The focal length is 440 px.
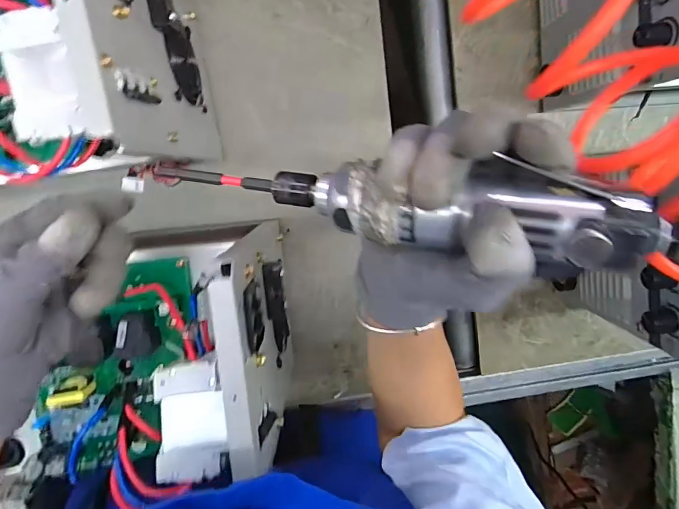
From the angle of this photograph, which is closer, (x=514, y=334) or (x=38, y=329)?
(x=38, y=329)

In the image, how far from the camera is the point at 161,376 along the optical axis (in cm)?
33.5

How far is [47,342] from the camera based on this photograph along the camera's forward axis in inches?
10.86

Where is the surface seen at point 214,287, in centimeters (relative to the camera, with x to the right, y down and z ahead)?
(-7.8, 2.0, 29.1)

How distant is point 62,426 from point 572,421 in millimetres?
1031

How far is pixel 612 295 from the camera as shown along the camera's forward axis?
17.11 inches

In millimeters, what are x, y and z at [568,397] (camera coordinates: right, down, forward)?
(537, 330, 1001)

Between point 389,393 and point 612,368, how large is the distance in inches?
16.46

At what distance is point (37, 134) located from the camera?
11.59 inches

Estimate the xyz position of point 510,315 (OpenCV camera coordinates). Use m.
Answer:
(0.240, 0.084, 0.594)

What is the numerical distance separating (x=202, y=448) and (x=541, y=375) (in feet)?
1.540

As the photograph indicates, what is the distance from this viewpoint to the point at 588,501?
104.0 cm

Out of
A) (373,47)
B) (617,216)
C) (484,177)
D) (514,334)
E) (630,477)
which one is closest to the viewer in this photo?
(617,216)

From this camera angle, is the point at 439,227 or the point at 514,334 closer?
the point at 439,227

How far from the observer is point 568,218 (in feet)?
0.581

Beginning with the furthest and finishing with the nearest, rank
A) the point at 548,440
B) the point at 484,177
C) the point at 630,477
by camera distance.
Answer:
the point at 548,440
the point at 630,477
the point at 484,177

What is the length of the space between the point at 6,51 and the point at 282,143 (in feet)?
0.982

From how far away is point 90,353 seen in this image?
365 millimetres

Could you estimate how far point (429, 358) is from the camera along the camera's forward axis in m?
0.315

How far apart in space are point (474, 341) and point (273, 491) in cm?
40.7

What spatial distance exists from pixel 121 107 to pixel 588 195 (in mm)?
277

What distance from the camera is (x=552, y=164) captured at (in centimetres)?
17.9

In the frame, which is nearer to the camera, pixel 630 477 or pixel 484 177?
pixel 484 177
